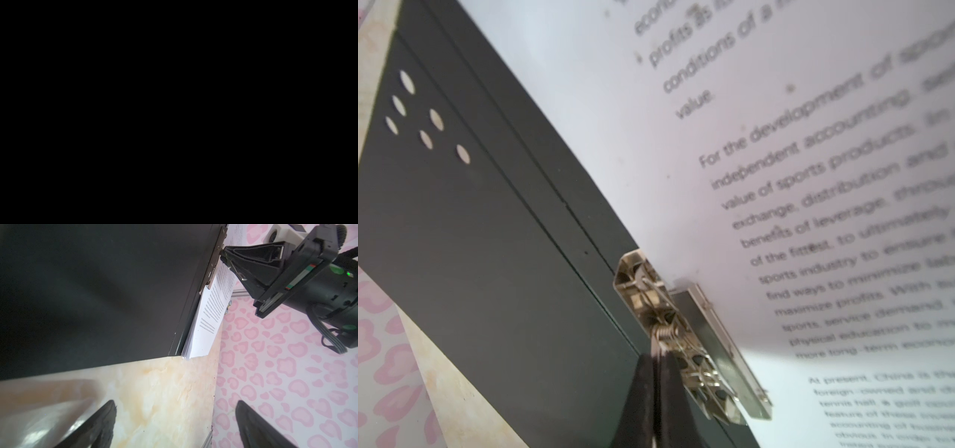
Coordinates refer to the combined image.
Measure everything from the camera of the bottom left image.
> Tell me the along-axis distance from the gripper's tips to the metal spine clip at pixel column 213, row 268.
17 centimetres
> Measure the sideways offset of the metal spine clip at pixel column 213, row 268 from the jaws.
Right: 7 centimetres
